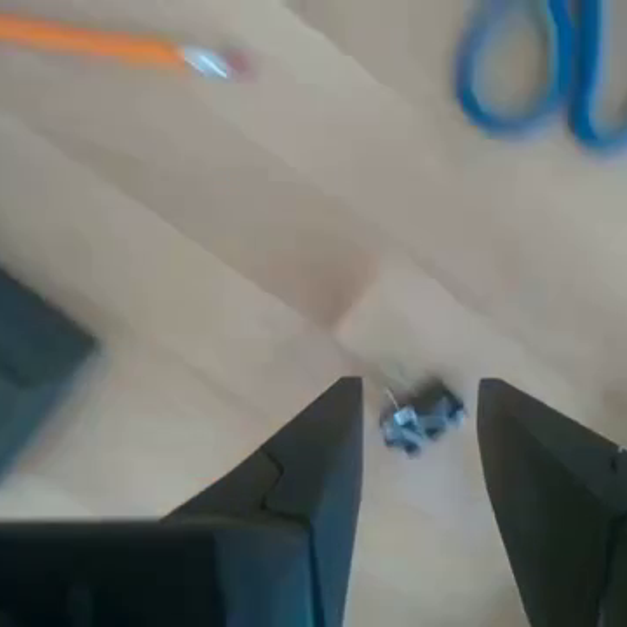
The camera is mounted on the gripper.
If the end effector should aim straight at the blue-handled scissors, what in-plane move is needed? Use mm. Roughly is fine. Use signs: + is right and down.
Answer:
[+60, -66]
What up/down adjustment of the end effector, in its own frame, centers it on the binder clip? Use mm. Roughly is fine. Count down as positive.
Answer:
+71
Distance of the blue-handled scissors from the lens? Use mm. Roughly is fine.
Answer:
204
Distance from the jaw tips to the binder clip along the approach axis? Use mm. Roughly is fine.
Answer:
115
